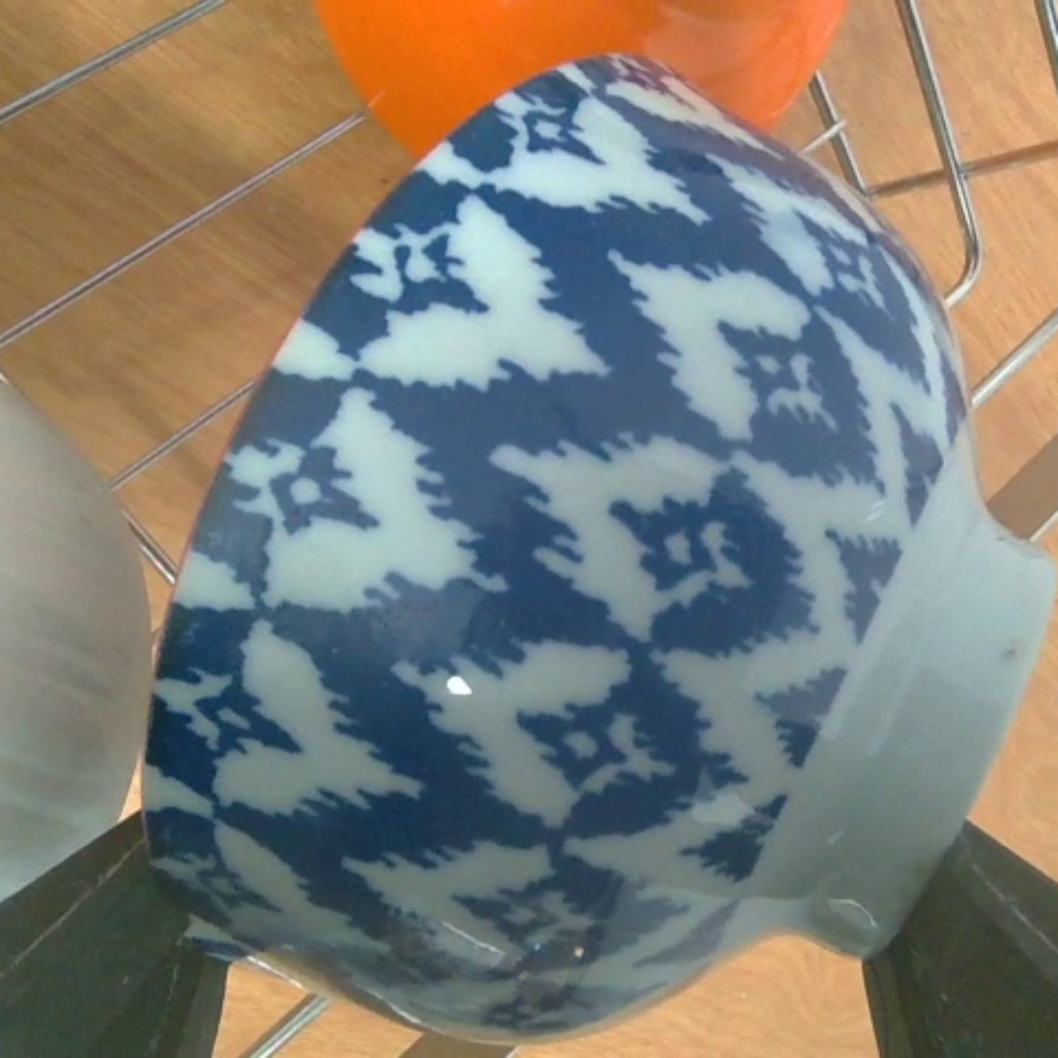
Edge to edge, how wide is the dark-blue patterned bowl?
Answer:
6.7 centimeters
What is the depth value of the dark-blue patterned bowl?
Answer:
5.9 centimeters
